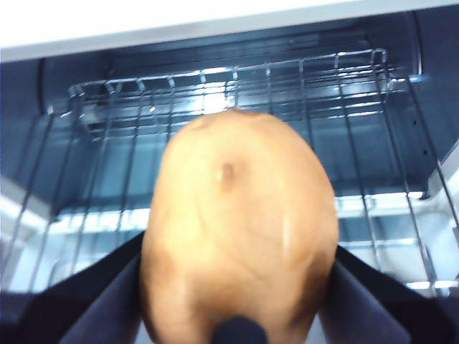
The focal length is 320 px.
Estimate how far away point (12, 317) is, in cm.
5.3
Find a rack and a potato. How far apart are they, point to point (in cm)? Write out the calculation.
Rack: at (345, 89), depth ≈ 27.7 cm
Potato: at (241, 238), depth ≈ 7.7 cm
Difference across the image ≈ 12.6 cm
Depth difference = 27.7 - 7.7 = 20.0 cm
Total distance = √(difference across the image² + depth difference²) = √(12.6² + 20.0²) = 23.6 cm
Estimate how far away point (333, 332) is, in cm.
10.3
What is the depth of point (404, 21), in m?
0.222
